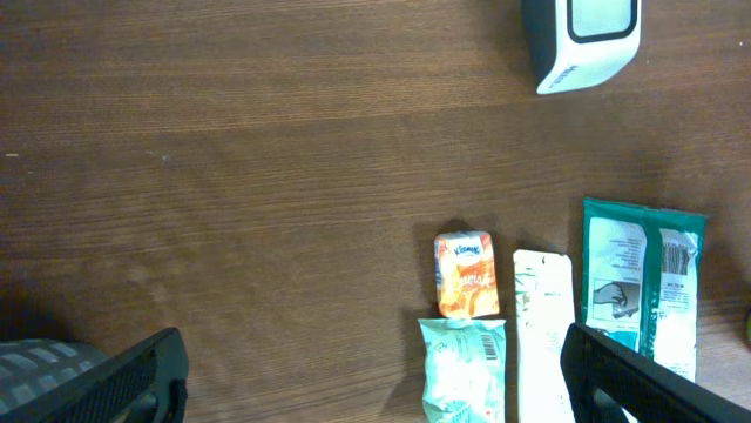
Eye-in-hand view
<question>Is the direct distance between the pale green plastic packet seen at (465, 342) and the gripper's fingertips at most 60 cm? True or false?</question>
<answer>true</answer>
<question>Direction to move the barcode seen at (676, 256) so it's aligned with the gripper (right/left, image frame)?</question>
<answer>left</answer>
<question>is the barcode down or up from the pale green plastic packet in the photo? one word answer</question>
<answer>up</answer>
